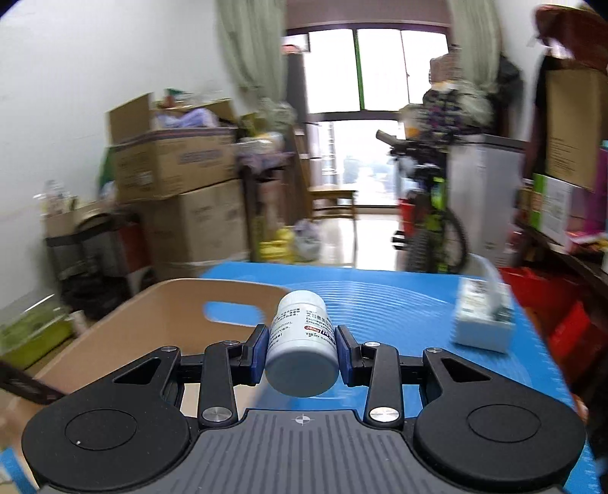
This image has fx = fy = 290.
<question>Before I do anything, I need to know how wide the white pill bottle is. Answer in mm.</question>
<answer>28 millimeters</answer>
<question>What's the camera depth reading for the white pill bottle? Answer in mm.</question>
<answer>109 millimeters</answer>
